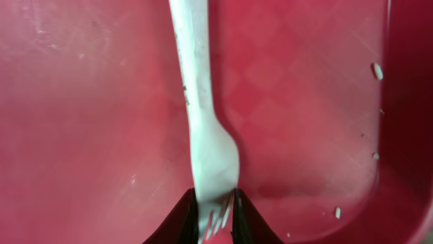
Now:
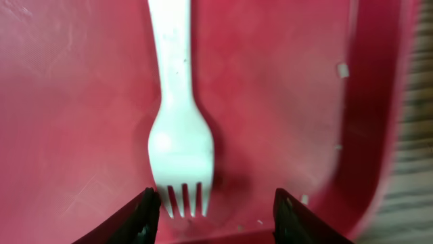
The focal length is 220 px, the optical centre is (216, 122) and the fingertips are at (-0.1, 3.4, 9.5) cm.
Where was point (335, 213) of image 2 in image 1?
[374, 230]
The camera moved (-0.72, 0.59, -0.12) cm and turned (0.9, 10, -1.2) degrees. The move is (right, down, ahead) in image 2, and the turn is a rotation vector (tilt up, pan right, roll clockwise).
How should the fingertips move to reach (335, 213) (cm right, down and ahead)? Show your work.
Same point in image 1: (374, 230)
Lens distortion: small
With the camera's turn undone = (374, 230) rotated by (-0.9, -10, 1.2) degrees = (321, 226)
Parallax in x = 321 − 335 = -14 px
Pixels from centre = 321 − 216 = 105 px
Depth = (focal length × move right − pixels from centre × move ahead) ÷ parallax = (220 × (-0.72) − 105 × (-0.12)) ÷ (-14) = (-158.4 − (-12.6)) ÷ (-14) = -145.8 ÷ (-14) = 10.4 cm
Right of the camera = (x − centre x) × depth ÷ focal length = (335 − 216) × 10.4 ÷ 220 = 5.6 cm
Down from the camera = (y − centre y) × depth ÷ focal length = (213 − 122) × 10.4 ÷ 220 = 4.3 cm
From the fingertips = (right, down, depth) − fingertips = (5.6, 4.3, 10.4) − (-0.1, 3.4, 9.5) = (5.7, 0.9, 0.9) cm
Would the fingertips close on that exact spot? no
